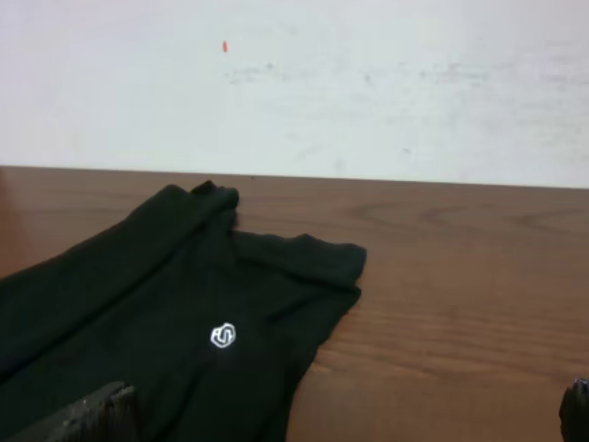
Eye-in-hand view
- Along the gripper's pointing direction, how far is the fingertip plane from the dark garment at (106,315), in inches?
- About 8.9 inches along the axis.
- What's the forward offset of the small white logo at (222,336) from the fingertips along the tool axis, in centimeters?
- Approx. 17.3 centimeters.
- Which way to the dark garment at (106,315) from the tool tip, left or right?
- Going by the photo, left.
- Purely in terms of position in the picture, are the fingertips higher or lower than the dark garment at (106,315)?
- In the picture, the fingertips appear lower than the dark garment at (106,315).
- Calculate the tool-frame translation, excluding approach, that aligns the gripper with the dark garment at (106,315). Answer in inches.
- It's 7.9 inches left and 5.4 inches down.
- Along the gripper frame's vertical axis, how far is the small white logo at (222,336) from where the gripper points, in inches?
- Move 4.6 inches down.
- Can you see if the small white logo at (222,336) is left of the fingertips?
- yes
